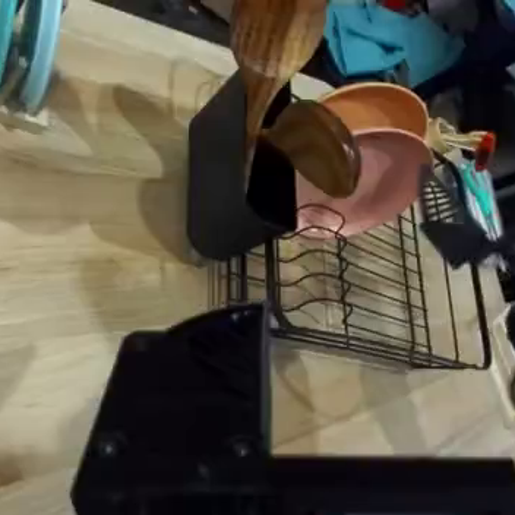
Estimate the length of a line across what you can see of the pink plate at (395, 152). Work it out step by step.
Physical span ≈ 17.2 cm
Edges: (299, 230), (422, 141)
Span in the image = √((422 − 299)² + (230 − 141)²) = 152 px
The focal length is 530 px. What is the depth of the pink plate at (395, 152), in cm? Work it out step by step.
Distance = focal length × physical span ÷ span in the image = 530 × 17.2 ÷ 152 = 60.0 cm
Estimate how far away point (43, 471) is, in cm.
36.5
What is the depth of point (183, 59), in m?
0.57
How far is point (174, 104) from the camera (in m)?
0.54
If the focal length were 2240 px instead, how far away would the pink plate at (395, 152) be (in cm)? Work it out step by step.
Distance = focal length × physical span ÷ span in the image = 2240 × 17.2 ÷ 152 = 253.5 cm
